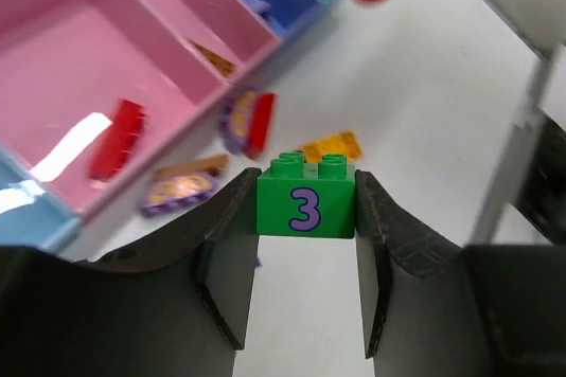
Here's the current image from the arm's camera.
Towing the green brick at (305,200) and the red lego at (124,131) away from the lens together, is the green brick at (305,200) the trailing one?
Yes
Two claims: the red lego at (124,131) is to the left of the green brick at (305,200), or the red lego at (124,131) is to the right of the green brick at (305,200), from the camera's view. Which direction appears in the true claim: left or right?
Left
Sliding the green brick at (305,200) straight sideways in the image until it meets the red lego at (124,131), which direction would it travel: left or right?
Left
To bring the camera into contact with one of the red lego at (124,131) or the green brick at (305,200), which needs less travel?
The green brick
